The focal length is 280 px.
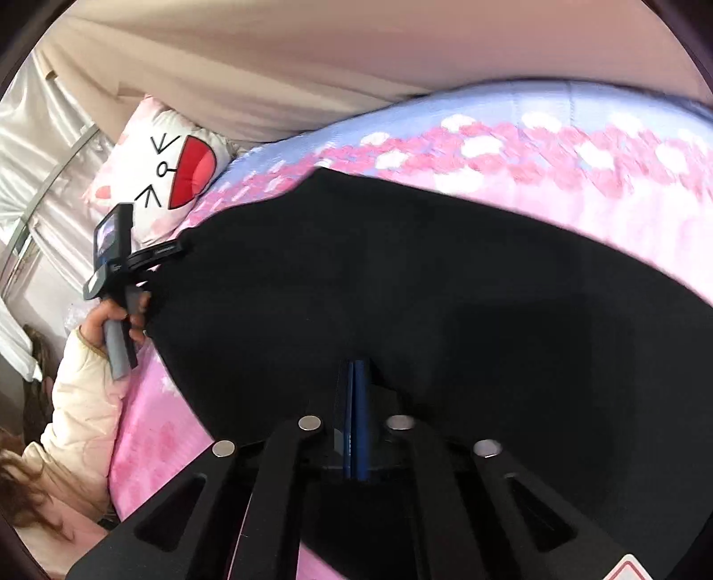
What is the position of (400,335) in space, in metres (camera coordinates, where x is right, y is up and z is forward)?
(0.021, -0.018, 0.132)

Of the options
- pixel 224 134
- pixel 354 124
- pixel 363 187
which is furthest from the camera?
pixel 224 134

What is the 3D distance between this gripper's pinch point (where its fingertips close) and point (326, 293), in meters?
0.057

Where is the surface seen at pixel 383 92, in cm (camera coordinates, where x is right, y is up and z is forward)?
(3.8, 28.6, 30.5)

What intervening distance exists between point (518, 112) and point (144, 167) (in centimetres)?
74.5

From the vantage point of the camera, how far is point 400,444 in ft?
0.229

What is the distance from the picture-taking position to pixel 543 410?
82 mm

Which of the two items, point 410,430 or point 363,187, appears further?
point 363,187

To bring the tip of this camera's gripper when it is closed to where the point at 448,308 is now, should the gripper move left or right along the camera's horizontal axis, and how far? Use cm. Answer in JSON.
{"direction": "right", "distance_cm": 4.2}

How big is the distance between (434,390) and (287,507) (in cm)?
8.1

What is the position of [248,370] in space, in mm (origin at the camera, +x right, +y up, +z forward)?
(-67, -45, 158)

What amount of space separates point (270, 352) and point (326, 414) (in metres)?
0.085

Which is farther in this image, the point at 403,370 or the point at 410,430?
the point at 403,370

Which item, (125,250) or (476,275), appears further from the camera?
(125,250)

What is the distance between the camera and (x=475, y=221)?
145mm

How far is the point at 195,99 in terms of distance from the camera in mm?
355

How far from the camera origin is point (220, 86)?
32.0cm

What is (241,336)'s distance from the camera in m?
0.177

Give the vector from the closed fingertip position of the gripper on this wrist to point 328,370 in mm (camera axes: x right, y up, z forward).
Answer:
(-16, -1, 9)

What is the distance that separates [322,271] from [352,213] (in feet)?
0.166

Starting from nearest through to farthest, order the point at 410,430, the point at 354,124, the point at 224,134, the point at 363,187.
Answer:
the point at 410,430 < the point at 363,187 < the point at 354,124 < the point at 224,134

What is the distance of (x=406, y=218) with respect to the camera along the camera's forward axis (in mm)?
169

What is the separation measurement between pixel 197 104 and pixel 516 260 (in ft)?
1.929

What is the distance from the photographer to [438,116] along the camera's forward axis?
0.240 meters

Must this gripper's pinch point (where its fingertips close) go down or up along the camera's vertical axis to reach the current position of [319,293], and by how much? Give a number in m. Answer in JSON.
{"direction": "up", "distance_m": 0.039}

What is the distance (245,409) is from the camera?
0.143 metres

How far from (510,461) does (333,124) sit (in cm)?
47.3
